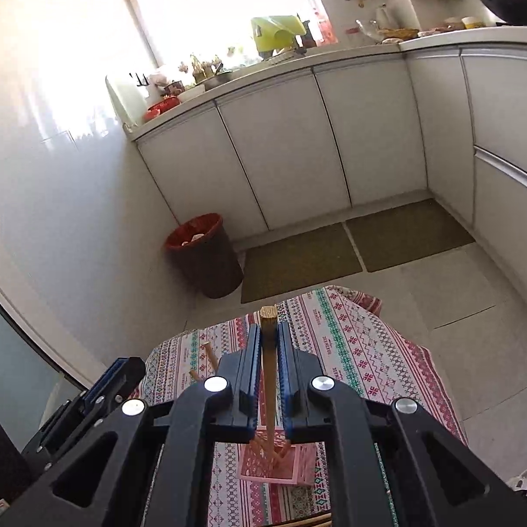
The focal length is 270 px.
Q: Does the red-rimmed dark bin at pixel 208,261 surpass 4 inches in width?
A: yes
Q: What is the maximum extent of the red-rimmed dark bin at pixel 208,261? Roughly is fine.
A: 15 inches
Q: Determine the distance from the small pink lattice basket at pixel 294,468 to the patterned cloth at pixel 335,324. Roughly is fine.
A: 12 inches
